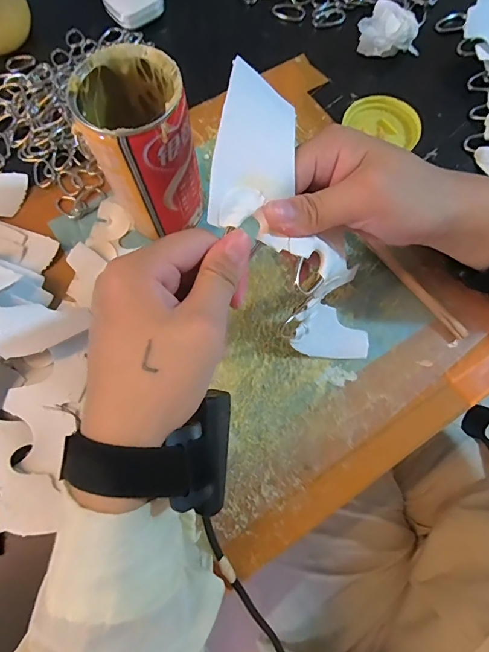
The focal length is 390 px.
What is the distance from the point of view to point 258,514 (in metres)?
0.264

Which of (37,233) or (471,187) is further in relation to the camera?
(37,233)

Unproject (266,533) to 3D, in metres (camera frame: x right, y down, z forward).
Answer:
(0.015, 0.139, 0.261)

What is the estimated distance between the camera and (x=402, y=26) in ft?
1.153

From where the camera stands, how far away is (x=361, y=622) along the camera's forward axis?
1.173 ft

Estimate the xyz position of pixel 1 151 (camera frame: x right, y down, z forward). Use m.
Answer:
(-0.221, -0.158, 0.355)

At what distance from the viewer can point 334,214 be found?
19.8 centimetres

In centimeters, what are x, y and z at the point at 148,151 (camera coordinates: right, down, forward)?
(-5.7, -10.3, 23.0)

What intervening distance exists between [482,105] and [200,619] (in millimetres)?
446

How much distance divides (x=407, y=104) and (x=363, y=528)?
390 mm

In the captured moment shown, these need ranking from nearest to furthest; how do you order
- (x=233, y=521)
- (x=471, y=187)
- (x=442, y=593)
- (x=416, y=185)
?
(x=416, y=185)
(x=471, y=187)
(x=233, y=521)
(x=442, y=593)

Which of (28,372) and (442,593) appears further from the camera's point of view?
(442,593)

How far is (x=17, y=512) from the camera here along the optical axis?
0.263 meters

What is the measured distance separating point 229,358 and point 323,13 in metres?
0.361

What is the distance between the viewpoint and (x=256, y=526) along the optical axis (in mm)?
263

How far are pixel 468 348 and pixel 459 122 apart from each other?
8.30 inches

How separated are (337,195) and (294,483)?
189 millimetres

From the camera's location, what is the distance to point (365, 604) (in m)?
0.358

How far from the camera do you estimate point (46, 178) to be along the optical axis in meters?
0.345

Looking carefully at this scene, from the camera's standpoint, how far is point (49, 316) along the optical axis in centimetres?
28.0

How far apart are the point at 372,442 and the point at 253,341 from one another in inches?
4.38

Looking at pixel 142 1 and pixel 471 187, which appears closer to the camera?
pixel 471 187

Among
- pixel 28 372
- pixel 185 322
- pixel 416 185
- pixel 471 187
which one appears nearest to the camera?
pixel 185 322
